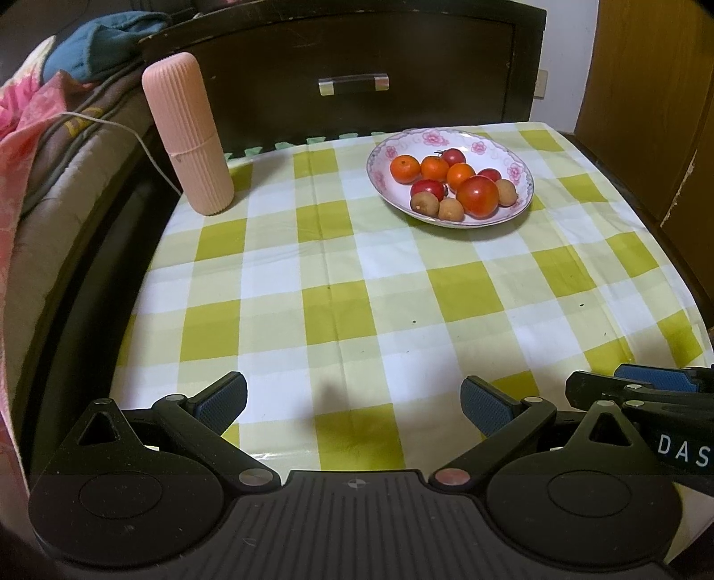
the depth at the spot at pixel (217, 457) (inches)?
2.6 in or so.

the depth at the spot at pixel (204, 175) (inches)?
12.0 in or so.

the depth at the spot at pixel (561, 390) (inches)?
8.4 in or so.

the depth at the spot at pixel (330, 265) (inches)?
11.7 in or so.

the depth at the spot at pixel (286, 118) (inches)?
15.7 in or so.

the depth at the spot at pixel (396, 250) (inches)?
12.0 in or so.

